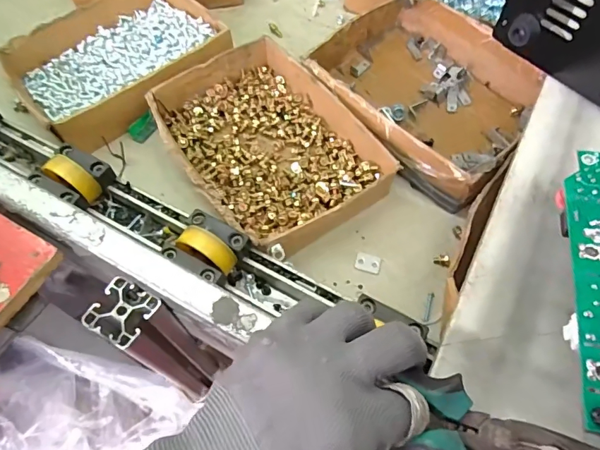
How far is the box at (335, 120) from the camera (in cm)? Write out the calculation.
Edge pixels: (192, 67), (346, 221)
Physical size ≈ 20.8 cm
Size in the image = sqrt((346 - 192)^2 + (221 - 67)^2) = 218 px
Focal length ≈ 430 px
Distance from the camera = focal length * physical size / size in the image = 430 * 20.8 / 218 = 41.0 cm
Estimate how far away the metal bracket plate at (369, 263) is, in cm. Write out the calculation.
Edge pixels: (355, 260), (380, 267)
Physical size ≈ 2.3 cm
Size in the image = sqrt((380 - 355)^2 + (267 - 260)^2) = 26 px
Distance from the camera = focal length * physical size / size in the image = 430 * 2.3 / 26 = 38.0 cm
